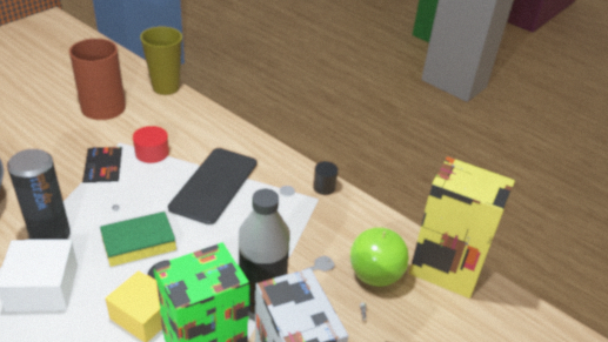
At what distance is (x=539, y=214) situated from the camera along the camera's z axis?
2.137 meters

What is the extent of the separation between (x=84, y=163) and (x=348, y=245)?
43.0 centimetres

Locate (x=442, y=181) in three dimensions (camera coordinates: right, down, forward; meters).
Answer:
(0.168, 0.013, 0.776)

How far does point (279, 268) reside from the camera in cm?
74.8

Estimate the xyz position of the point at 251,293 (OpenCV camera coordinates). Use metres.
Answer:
(-0.063, 0.147, 0.771)

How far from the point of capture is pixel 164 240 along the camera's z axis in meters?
0.865

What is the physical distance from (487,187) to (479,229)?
5.3 centimetres

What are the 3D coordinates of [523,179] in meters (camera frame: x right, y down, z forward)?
(0.783, 0.029, 2.274)

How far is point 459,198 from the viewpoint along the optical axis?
765 mm

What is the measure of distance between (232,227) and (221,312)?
0.824 feet

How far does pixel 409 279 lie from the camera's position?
87.3 centimetres

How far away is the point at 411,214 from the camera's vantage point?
209.7cm

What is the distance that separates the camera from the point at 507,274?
6.311ft

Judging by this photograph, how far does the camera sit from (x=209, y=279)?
67.6 centimetres

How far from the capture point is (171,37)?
114.8 centimetres
